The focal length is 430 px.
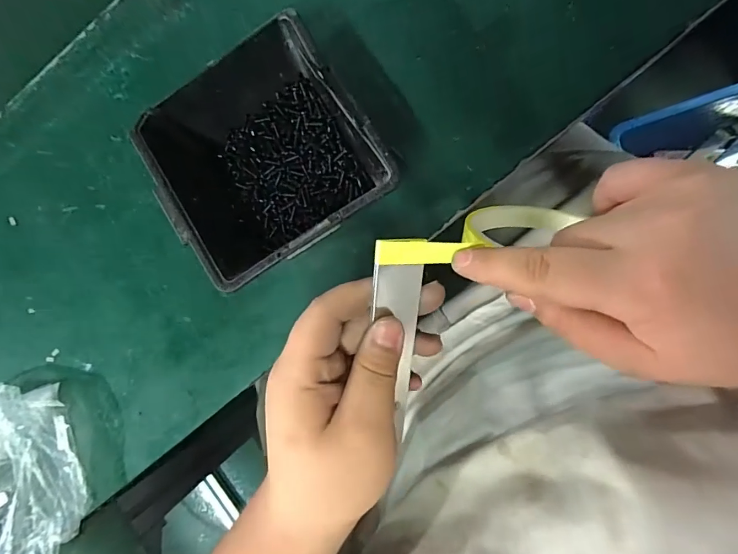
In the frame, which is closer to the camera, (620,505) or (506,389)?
(620,505)

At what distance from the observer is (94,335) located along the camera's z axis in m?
0.312

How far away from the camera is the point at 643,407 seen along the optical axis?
0.790ft

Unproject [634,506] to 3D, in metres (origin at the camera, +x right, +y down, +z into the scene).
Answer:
(0.117, 0.101, 0.198)

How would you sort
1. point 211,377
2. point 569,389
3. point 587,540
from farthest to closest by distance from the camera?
point 211,377
point 569,389
point 587,540

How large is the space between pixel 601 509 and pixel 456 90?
9.80 inches

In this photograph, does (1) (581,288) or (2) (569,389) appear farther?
(2) (569,389)

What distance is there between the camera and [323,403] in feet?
0.667

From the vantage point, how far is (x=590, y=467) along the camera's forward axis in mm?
222

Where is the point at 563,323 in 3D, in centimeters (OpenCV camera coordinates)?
(8.6, 2.0, 19.5)

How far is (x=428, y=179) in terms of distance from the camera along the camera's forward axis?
28.6 centimetres

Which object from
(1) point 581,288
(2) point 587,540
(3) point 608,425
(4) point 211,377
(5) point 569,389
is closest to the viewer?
(1) point 581,288

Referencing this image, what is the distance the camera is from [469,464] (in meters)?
0.268

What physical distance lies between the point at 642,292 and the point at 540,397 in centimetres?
13.7

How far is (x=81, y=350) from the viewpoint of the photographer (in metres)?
0.315

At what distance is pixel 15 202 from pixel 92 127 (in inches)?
3.27

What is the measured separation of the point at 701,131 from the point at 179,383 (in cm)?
114.2

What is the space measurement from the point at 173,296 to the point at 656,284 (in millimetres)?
288

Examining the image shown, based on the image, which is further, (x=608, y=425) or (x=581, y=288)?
(x=608, y=425)

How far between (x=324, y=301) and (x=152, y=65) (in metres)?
0.239

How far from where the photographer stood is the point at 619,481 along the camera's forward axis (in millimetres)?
208

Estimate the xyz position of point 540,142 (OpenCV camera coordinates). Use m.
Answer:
(0.111, -0.087, 0.283)

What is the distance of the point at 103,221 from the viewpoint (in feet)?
1.035
